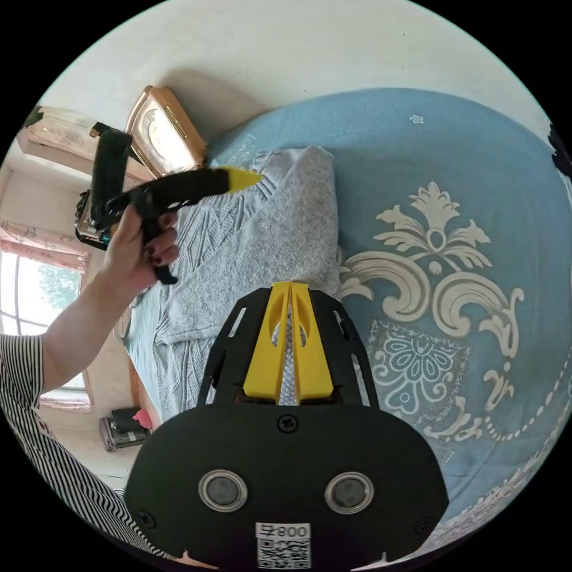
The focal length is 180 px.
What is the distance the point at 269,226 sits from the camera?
27.5cm

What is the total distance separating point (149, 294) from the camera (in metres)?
0.617

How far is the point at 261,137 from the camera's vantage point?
37.7 centimetres

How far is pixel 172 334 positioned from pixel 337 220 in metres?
0.467

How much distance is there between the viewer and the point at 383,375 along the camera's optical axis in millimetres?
177

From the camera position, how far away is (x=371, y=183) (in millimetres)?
212

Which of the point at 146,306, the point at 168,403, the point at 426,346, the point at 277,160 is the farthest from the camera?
the point at 146,306

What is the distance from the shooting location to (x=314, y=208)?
8.82 inches

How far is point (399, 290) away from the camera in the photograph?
0.183m

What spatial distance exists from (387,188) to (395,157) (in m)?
0.065

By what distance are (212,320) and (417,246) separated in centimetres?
35.9

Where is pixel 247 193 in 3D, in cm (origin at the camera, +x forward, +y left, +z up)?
(32.9, 7.9, 18.7)

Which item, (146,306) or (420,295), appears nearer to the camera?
(420,295)

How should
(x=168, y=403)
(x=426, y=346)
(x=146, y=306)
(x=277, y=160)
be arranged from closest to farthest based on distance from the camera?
1. (x=426, y=346)
2. (x=277, y=160)
3. (x=168, y=403)
4. (x=146, y=306)

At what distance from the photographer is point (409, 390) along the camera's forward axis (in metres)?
0.156

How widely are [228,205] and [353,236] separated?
28.3cm

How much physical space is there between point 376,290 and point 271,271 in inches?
5.81

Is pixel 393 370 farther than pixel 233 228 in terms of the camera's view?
No

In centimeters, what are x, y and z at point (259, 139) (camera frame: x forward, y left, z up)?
(38.0, 7.4, 39.4)

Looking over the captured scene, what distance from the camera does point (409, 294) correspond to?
0.176 meters

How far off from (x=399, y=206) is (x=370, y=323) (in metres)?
0.157

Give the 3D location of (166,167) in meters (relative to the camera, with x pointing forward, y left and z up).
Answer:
(0.628, 0.578, 0.573)

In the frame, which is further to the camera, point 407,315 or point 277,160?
point 277,160
